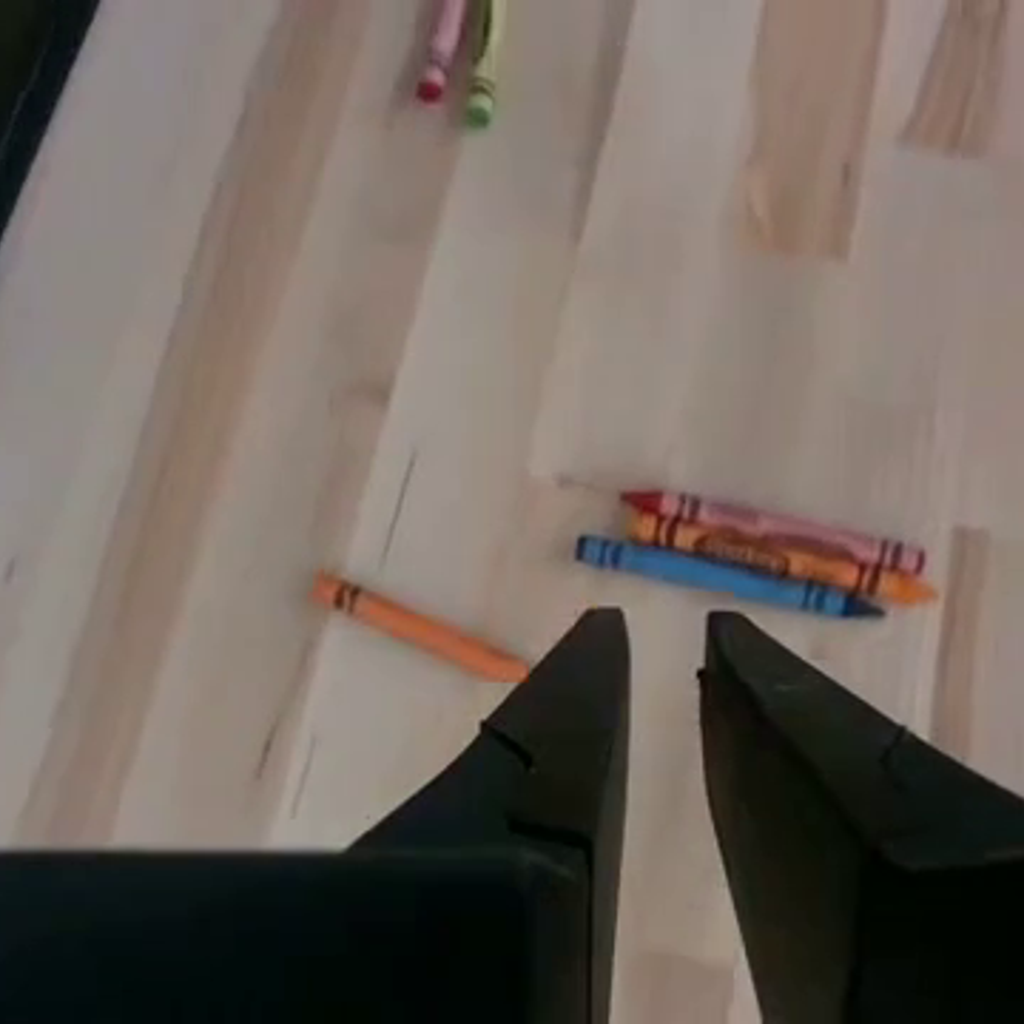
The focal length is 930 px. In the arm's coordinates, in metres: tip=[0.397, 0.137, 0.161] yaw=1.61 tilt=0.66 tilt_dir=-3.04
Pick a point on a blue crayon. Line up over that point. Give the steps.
Blue crayon: pixel (607, 553)
Going straight down, the gripper lands at: (655, 739)
Offset right in the picture ≈ -0.014 m
Offset up in the picture ≈ 0.053 m
Picture right, in the arm's axes = (cos(yaw), sin(yaw)) = (cos(1.61), sin(1.61)) = (-0.039, 0.999)
Picture up, in the arm's axes = (-sin(yaw), cos(yaw)) = (-0.999, -0.039)
Move = offset right × picture right + offset up × picture up = -0.014 × (-0.039, 0.999) + 0.053 × (-0.999, -0.039) = (-0.052, -0.016) m
Target = tip + move = (0.397, 0.137) + (-0.052, -0.016) = (0.345, 0.121) m
Distance to move = √((-0.052)² + (-0.016)²) = 0.054 m
Lined up to begin with (within 0.02 m)? 0.054 ≥ 0.02, so no
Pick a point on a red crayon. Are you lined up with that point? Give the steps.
Red crayon: pixel (789, 530)
Going straight down, the gripper lands at: (655, 739)
Offset right in the picture ≈ 0.040 m
Offset up in the picture ≈ 0.059 m
Picture right, in the arm's axes = (cos(yaw), sin(yaw)) = (cos(1.61), sin(1.61)) = (-0.039, 0.999)
Picture up, in the arm's axes = (-sin(yaw), cos(yaw)) = (-0.999, -0.039)
Move = offset right × picture right + offset up × picture up = 0.040 × (-0.039, 0.999) + 0.059 × (-0.999, -0.039) = (-0.061, 0.038) m
Target = tip + move = (0.397, 0.137) + (-0.061, 0.038) = (0.336, 0.175) m
Distance to move = √((-0.061)² + 0.038²) = 0.072 m
Lined up (within 0.02 m)? 0.072 ≥ 0.02, so no
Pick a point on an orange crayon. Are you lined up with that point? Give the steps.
Orange crayon: pixel (715, 541)
Going straight down, the gripper lands at: (655, 739)
Offset right in the picture ≈ 0.018 m
Offset up in the picture ≈ 0.056 m
Picture right, in the arm's axes = (cos(yaw), sin(yaw)) = (cos(1.61), sin(1.61)) = (-0.039, 0.999)
Picture up, in the arm's axes = (-sin(yaw), cos(yaw)) = (-0.999, -0.039)
Move = offset right × picture right + offset up × picture up = 0.018 × (-0.039, 0.999) + 0.056 × (-0.999, -0.039) = (-0.057, 0.016) m
Target = tip + move = (0.397, 0.137) + (-0.057, 0.016) = (0.340, 0.153) m
Distance to move = √((-0.057)² + 0.016²) = 0.059 m
Lined up (within 0.02 m)? 0.059 ≥ 0.02, so no
